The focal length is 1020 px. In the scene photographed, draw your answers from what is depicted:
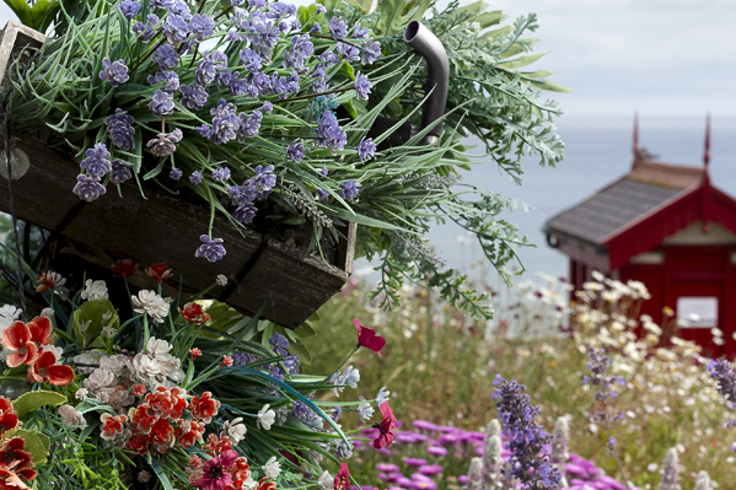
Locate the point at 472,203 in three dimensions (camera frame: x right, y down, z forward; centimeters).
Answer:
(17, -7, 163)

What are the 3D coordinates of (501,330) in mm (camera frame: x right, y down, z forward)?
(840, 538, 6321)

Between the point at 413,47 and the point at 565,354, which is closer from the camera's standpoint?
the point at 413,47

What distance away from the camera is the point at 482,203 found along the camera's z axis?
1.65 metres

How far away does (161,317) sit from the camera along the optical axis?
1373mm

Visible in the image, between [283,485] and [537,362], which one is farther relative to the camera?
[537,362]

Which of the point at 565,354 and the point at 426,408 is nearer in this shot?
the point at 426,408

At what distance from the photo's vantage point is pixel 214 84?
1.30m

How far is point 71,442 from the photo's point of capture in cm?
125

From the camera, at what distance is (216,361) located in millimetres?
1453

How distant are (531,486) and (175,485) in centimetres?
76

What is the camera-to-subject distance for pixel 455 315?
5857 mm

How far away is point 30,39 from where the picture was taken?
1.32 metres

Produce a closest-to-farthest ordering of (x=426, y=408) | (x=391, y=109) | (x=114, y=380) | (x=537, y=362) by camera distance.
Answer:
(x=114, y=380)
(x=391, y=109)
(x=426, y=408)
(x=537, y=362)

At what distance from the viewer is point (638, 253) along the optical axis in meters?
10.5

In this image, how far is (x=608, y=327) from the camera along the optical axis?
7350mm

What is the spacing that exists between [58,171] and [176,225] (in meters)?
0.16

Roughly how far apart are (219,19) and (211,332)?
1.45 feet

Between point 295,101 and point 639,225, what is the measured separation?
9464 millimetres

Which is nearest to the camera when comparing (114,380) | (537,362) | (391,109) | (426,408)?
(114,380)

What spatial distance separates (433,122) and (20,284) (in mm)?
613

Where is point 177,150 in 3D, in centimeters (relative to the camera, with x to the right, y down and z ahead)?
(-24, -12, 130)

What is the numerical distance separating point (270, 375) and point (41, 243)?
1.43ft
